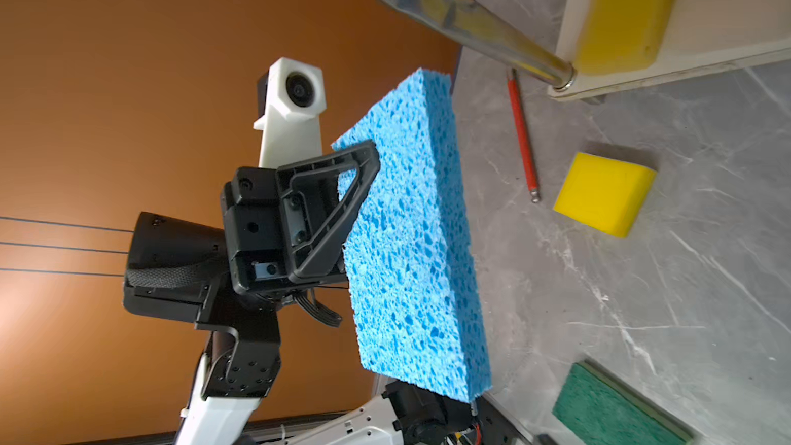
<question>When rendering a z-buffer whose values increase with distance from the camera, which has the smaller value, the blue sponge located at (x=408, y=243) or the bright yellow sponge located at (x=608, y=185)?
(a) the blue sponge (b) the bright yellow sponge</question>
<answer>(a) the blue sponge</answer>
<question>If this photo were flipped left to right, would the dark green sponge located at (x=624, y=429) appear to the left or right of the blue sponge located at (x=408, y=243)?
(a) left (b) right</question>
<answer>(a) left</answer>
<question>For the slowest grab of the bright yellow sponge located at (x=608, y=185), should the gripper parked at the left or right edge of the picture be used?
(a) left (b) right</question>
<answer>(a) left</answer>
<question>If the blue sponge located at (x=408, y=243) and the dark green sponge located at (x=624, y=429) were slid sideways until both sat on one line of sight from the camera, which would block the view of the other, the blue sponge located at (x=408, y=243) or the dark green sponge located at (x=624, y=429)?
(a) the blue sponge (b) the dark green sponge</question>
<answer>(a) the blue sponge</answer>
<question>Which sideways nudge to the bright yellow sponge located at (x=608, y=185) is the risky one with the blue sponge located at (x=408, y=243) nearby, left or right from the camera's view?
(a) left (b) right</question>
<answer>(a) left</answer>
